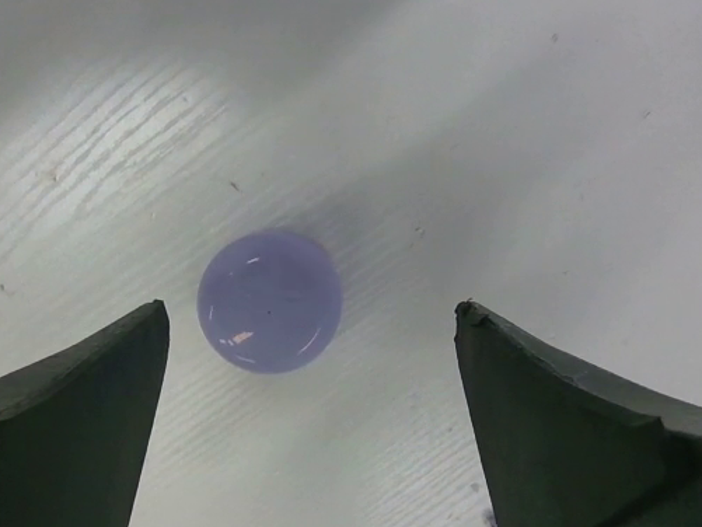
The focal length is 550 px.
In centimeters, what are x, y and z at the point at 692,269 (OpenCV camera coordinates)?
(12.9, 0.2, 21.4)

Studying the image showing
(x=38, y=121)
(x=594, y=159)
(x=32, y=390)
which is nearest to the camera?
(x=32, y=390)

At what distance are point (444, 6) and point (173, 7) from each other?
91 mm

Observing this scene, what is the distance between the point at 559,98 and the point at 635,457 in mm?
155

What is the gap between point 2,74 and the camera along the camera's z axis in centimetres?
17.2

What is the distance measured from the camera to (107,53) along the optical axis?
175 millimetres

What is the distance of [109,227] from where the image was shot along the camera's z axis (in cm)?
18.6

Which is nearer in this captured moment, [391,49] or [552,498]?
[552,498]

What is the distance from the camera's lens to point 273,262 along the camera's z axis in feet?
0.616

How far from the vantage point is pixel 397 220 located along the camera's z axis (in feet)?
0.646

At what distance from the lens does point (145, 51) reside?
0.176 metres

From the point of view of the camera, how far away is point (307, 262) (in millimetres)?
192

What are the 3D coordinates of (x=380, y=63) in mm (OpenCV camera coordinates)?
(10, -68, 185)

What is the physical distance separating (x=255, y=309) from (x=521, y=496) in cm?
11.0

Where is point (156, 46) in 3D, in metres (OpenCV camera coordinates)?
(-0.065, -0.072, 0.176)

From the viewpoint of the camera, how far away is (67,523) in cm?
8.7

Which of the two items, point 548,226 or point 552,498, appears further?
point 548,226

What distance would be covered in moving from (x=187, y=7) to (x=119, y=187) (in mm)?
64

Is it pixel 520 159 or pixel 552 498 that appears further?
pixel 520 159

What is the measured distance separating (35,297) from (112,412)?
4.19 inches

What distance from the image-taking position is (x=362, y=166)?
192 mm

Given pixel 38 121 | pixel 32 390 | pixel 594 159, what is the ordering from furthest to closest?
pixel 594 159, pixel 38 121, pixel 32 390

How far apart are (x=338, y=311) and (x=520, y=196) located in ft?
0.255
